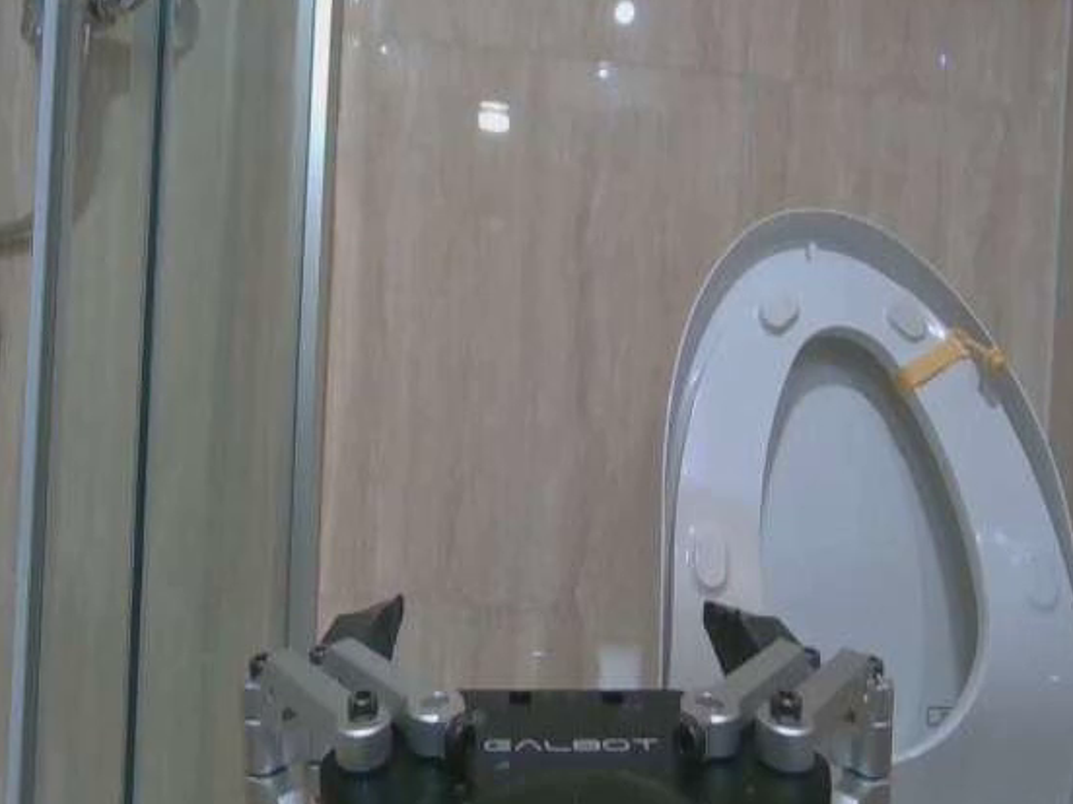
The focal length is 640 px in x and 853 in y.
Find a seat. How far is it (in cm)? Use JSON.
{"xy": [864, 494], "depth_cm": 63.3}
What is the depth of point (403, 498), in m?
0.84
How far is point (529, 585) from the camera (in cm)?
84.5
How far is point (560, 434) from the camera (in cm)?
86.2
